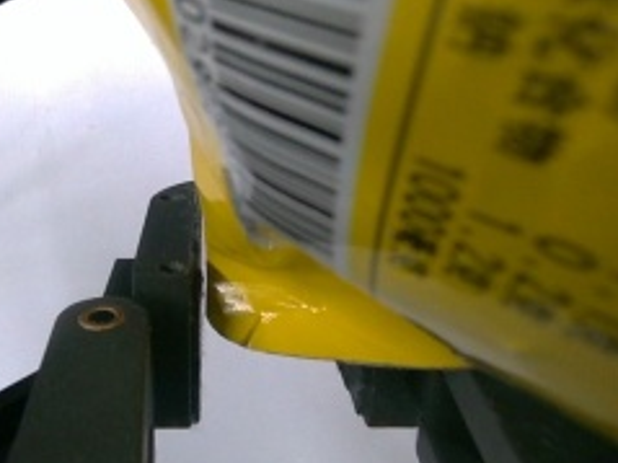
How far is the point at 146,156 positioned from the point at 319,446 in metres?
0.135

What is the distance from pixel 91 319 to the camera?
6.9 centimetres

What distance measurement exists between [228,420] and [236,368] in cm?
1.6

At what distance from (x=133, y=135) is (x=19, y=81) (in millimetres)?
88

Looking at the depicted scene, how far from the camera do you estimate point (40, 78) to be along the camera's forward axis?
27.0cm

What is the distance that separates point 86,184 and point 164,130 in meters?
0.041

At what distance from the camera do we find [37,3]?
0.310 m

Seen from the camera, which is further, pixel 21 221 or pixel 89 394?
pixel 21 221

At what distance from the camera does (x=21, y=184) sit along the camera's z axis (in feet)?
0.752

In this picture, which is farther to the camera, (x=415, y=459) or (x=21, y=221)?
(x=21, y=221)

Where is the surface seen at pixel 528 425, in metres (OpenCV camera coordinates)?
(0.022, 0.020, 0.062)

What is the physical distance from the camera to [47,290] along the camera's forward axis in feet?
0.647

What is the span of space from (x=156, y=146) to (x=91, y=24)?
111 millimetres

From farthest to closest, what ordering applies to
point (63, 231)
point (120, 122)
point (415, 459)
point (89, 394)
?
point (120, 122)
point (63, 231)
point (415, 459)
point (89, 394)

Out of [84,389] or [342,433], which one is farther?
[342,433]

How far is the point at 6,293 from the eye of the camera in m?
0.198

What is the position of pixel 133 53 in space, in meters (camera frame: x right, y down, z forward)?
(-0.089, -0.091, 0.271)

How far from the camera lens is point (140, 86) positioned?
25.6cm

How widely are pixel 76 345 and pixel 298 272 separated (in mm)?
30

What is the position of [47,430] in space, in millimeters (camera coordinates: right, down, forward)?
(-25, 19, 52)

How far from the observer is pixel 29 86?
267 mm

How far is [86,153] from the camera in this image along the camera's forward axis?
234 mm

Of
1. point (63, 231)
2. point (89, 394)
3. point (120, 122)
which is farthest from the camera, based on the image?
point (120, 122)
